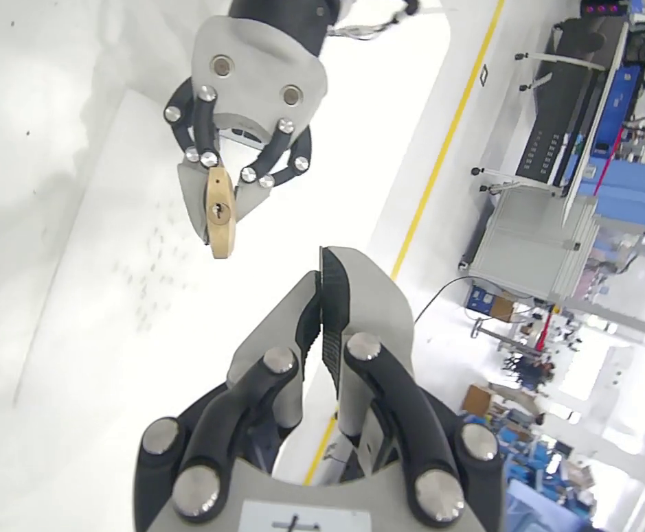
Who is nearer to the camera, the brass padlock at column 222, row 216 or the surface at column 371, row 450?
The surface at column 371, row 450
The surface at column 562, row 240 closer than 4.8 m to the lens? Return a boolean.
True
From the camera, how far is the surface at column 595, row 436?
Roughly 4.32 m
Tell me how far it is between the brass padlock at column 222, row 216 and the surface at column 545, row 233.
Roughly 3.39 m
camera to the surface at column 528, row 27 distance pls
Roughly 2.86 m
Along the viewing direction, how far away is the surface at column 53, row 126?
Roughly 0.23 m
